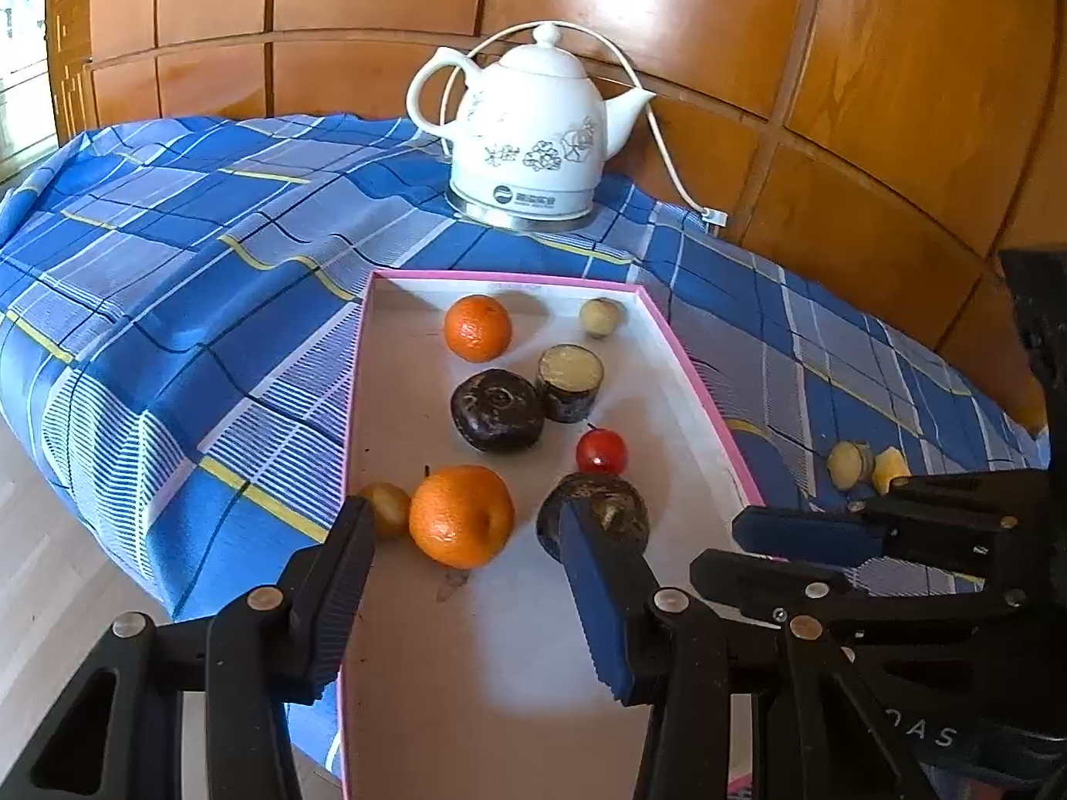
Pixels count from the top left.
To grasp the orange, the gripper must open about 4 centimeters.
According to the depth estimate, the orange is 17 centimeters from the camera.
